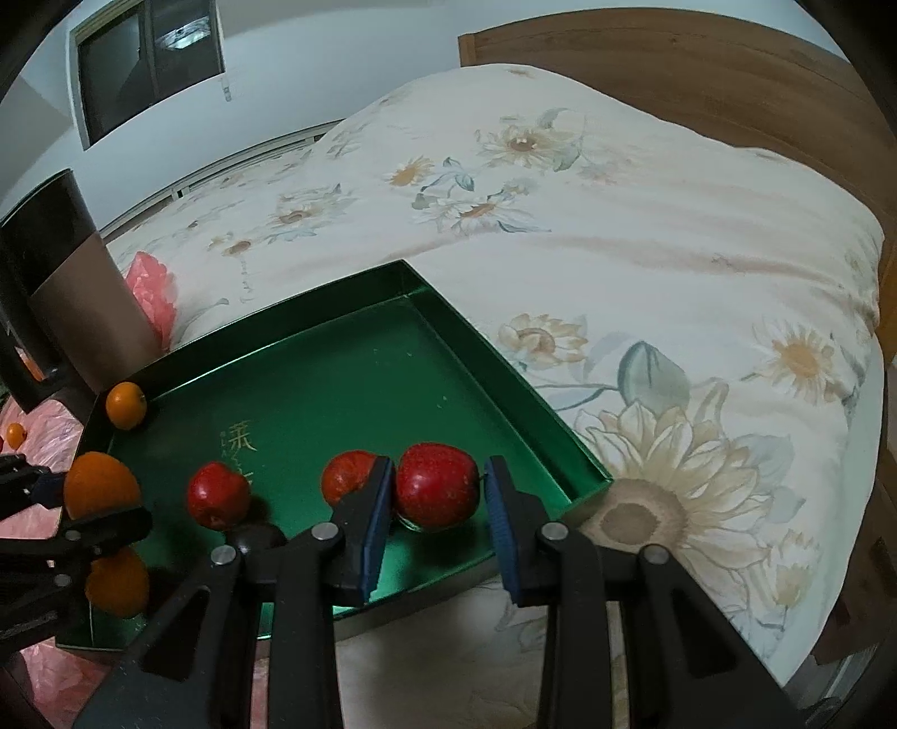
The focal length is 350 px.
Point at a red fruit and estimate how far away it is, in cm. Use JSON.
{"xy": [437, 479], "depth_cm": 10.5}
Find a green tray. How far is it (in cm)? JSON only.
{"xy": [369, 360], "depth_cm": 22.1}
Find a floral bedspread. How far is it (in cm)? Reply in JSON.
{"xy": [683, 289], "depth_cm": 21.4}
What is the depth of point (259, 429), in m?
0.186
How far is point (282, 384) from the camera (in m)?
0.212
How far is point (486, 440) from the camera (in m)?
0.168
